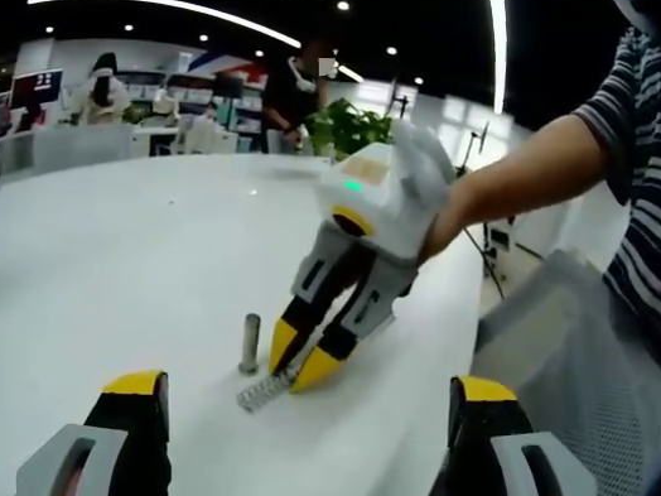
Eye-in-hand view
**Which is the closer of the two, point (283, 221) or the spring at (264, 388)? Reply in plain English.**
The spring at (264, 388) sits closer.

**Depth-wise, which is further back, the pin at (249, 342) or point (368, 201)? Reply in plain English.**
The pin at (249, 342), I'd say.

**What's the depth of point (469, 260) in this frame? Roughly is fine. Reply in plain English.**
59cm or so.

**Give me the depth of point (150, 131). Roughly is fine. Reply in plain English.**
About 213cm from the camera.

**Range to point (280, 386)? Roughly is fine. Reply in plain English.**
That's 19cm.

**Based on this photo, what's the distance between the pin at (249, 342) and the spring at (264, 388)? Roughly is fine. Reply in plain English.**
Around 4cm, point to point.

